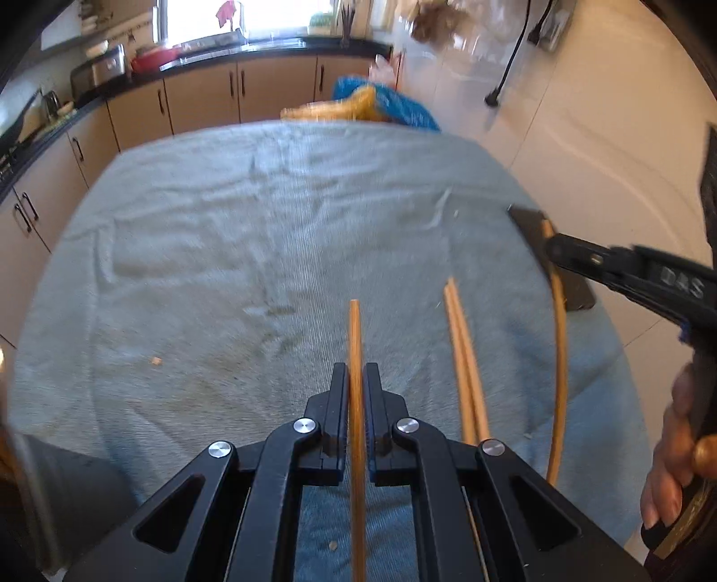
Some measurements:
Compared with the surface at (542, 230), is the surface at (153, 334) closer to the camera? Write 1 for yes and 0 for no.
1
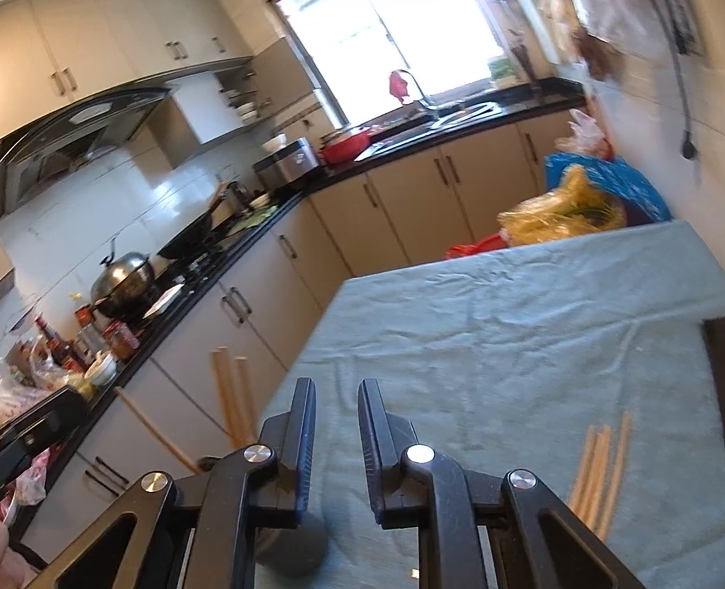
Compared with the surface at (583, 502), is the surface at (166, 181) closer to the camera? Write 1 for yes and 0 for no.
0
